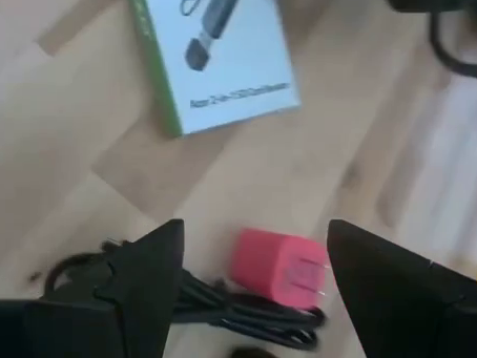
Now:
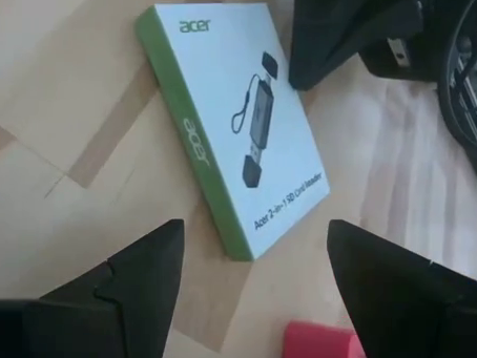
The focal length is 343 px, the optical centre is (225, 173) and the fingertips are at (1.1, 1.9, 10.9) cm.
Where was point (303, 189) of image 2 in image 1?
[262, 91]
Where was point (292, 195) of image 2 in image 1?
[245, 92]
